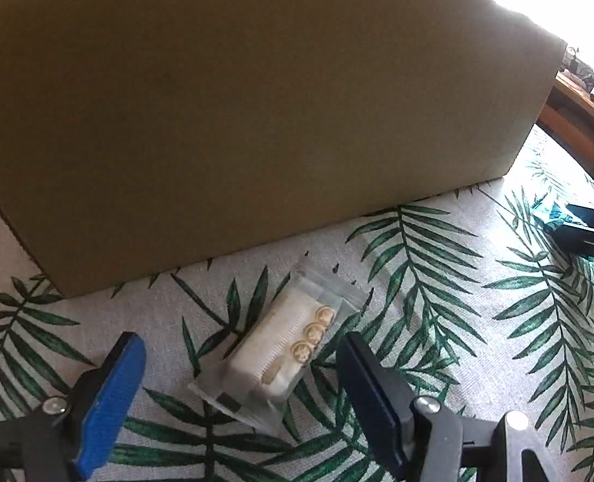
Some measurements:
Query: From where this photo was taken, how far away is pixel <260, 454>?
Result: Pixel <260, 454> sits about 0.095 m away.
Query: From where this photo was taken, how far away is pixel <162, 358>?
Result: Pixel <162, 358> sits about 0.112 m away.
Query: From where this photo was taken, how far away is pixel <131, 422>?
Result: Pixel <131, 422> sits about 0.093 m away.
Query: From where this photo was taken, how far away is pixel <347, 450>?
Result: Pixel <347, 450> sits about 0.099 m away.
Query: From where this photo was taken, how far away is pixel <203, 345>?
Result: Pixel <203, 345> sits about 0.118 m away.
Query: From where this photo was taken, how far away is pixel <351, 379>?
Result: Pixel <351, 379> sits about 0.100 m away.
